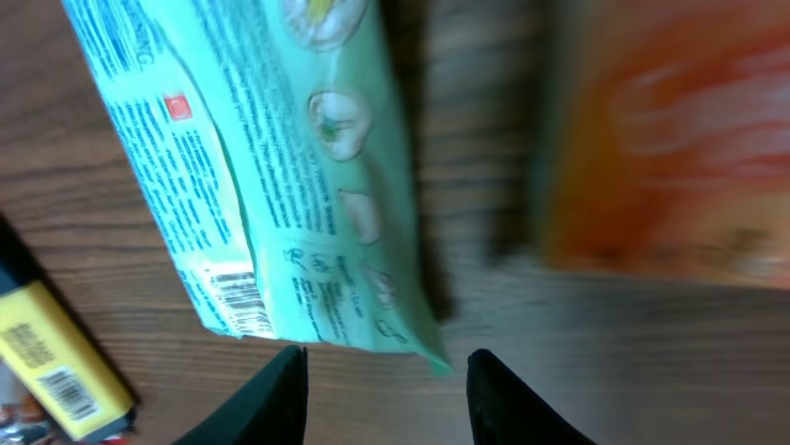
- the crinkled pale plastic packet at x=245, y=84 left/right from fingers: 3 cm to the left
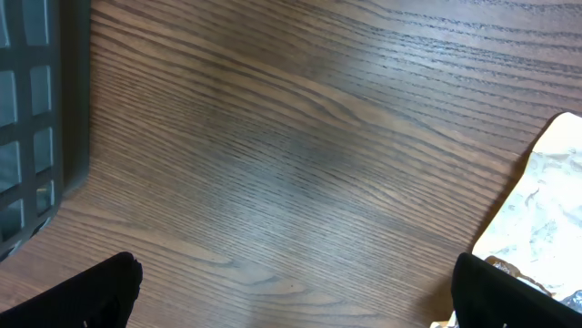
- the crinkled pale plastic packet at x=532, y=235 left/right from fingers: 16 cm to the right
